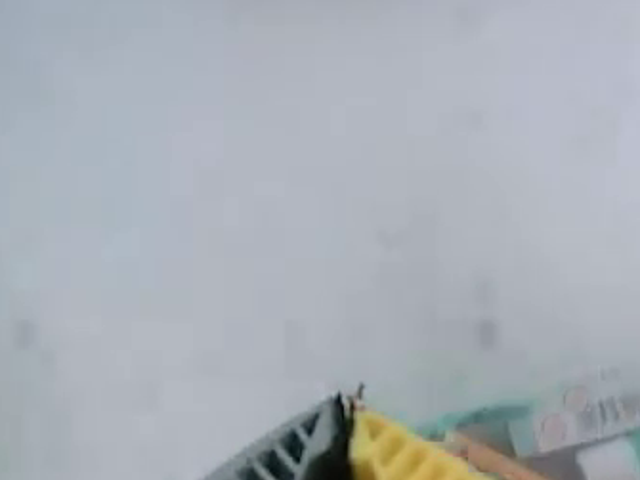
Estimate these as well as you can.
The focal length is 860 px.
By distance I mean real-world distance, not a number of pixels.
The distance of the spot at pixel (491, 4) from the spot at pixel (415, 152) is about 7.9 cm.
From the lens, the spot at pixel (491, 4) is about 39.2 cm away.
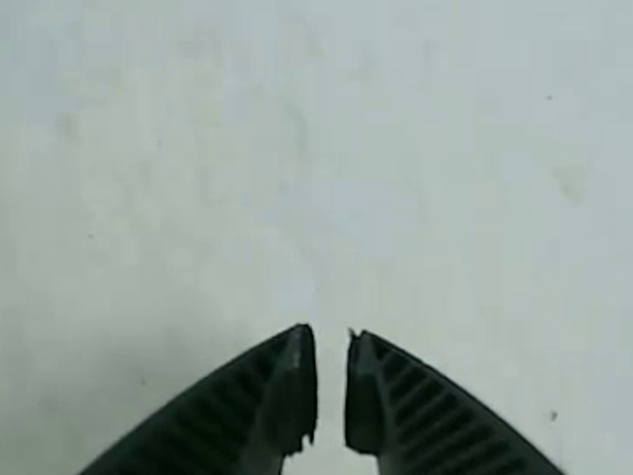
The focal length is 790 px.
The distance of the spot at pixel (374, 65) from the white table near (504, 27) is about 3.9 cm.
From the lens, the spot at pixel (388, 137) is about 20.9 cm away.
